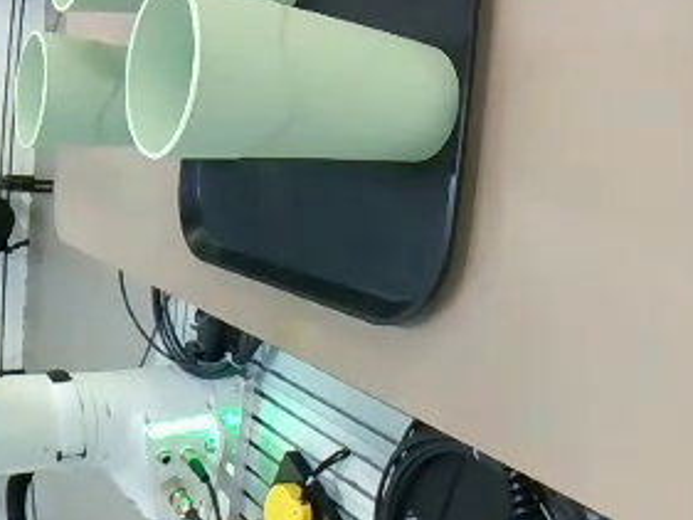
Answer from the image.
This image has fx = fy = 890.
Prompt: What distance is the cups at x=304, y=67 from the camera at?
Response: 41.4 cm

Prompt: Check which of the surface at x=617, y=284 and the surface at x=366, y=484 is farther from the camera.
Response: The surface at x=366, y=484

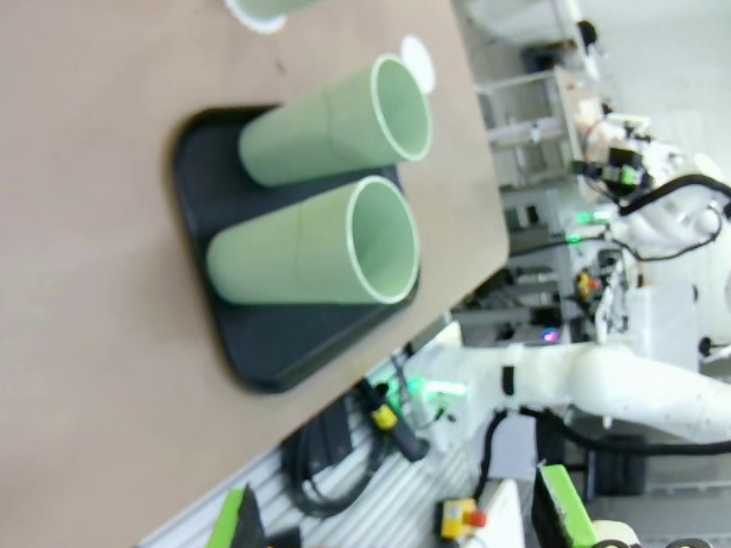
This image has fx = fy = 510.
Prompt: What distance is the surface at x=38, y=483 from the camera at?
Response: 26.9 cm

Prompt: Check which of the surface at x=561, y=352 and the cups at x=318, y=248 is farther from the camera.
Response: The surface at x=561, y=352

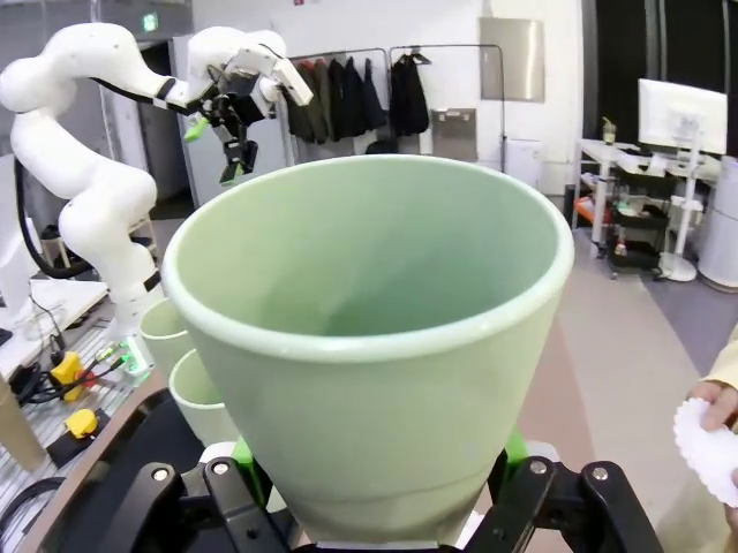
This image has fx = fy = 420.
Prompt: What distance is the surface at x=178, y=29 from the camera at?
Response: 361.9 cm

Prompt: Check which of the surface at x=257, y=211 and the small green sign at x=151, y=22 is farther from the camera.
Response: The small green sign at x=151, y=22

